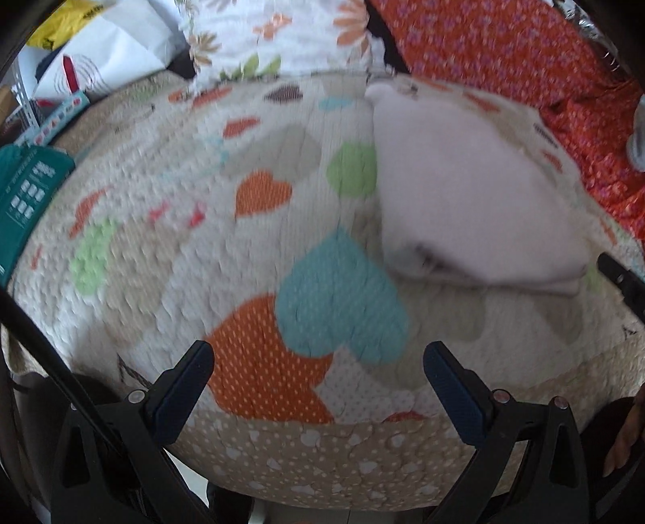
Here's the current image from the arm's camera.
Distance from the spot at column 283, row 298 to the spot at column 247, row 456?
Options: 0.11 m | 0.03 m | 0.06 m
0.11 m
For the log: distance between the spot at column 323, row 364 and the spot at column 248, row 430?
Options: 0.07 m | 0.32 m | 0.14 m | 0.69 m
0.07 m
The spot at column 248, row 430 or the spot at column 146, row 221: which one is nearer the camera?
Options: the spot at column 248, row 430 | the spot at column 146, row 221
the spot at column 248, row 430
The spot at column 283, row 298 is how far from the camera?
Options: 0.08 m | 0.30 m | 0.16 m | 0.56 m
0.16 m
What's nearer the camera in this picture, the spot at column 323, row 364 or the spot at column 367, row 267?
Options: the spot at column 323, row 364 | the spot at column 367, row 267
the spot at column 323, row 364
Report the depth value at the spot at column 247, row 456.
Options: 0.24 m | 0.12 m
0.12 m
